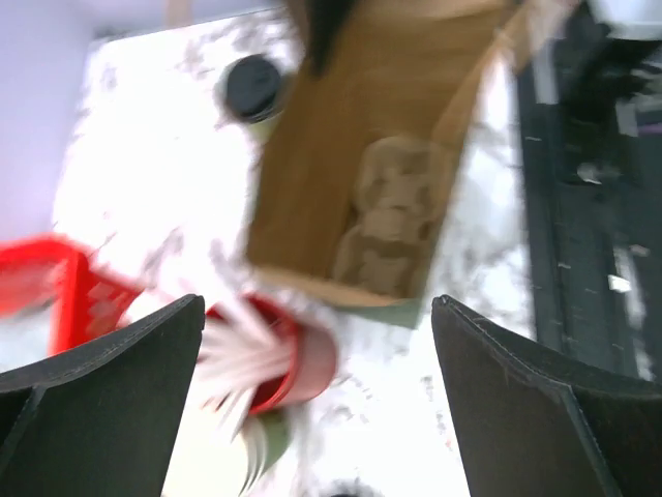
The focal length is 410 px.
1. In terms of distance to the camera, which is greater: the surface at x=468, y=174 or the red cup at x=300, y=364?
surface at x=468, y=174
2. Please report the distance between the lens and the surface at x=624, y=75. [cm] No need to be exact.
37
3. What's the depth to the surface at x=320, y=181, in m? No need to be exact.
0.35
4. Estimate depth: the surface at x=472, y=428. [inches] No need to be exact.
4
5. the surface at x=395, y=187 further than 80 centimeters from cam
nope
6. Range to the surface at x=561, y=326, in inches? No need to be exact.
17
